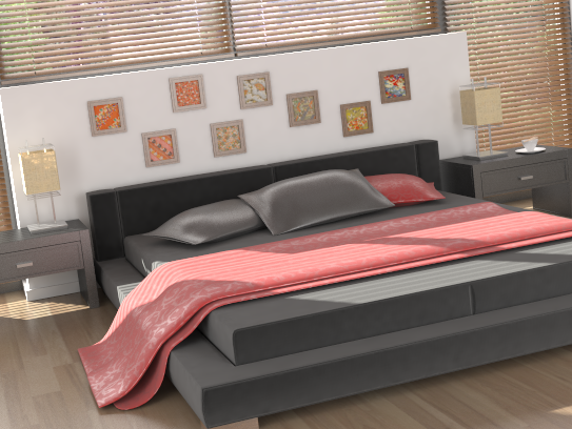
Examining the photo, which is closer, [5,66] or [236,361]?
[236,361]

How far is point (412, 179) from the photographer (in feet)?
17.1

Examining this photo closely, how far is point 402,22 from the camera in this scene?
20.0 feet

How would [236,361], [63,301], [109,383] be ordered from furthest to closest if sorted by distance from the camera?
[63,301], [109,383], [236,361]

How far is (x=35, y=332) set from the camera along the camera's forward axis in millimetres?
4558

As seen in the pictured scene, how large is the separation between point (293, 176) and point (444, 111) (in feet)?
3.80

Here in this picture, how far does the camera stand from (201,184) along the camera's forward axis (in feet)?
17.3

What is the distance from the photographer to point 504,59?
6.37 meters

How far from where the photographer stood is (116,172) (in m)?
5.29

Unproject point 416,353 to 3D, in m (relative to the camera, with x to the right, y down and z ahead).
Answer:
(0.45, 0.48, 3.27)

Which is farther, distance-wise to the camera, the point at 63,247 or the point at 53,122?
the point at 53,122

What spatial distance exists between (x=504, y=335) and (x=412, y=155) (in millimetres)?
2454

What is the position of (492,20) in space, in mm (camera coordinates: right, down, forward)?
(1378, -1302, 6291)

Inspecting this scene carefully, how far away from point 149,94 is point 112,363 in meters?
2.00

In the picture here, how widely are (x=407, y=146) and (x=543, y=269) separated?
2.19 metres

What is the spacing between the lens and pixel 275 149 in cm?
560

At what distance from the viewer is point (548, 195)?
6.03 metres

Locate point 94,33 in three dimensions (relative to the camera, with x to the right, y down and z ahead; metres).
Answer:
(-1.14, -1.08, 5.47)

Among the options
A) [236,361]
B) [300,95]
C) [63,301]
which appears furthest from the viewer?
[300,95]

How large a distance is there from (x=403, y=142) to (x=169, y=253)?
198cm

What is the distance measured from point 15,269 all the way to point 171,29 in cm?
181

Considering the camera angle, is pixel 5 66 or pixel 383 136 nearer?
pixel 5 66

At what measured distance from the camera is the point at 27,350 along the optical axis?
14.0ft
